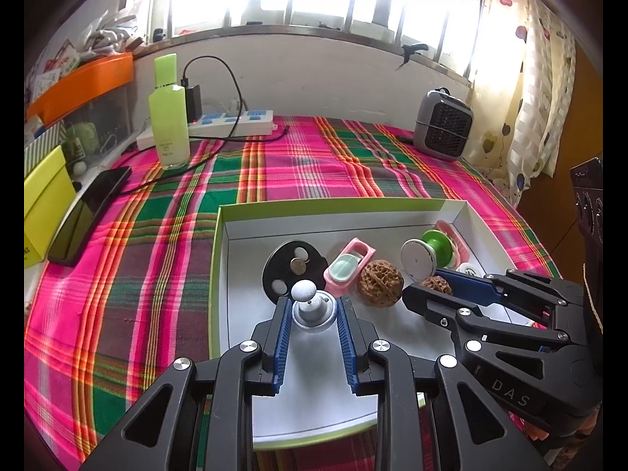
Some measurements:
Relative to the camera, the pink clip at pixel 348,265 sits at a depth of 14.0 cm.
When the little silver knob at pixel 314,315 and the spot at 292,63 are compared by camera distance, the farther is the spot at 292,63.
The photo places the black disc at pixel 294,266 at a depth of 13.0 cm.
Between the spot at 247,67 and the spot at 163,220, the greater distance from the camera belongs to the spot at 247,67.
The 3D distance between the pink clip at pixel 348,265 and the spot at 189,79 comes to 53.4 cm.
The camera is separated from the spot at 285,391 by 10.4 cm.
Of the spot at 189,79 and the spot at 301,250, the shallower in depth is the spot at 301,250.
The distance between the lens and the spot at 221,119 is 30.9 cm.
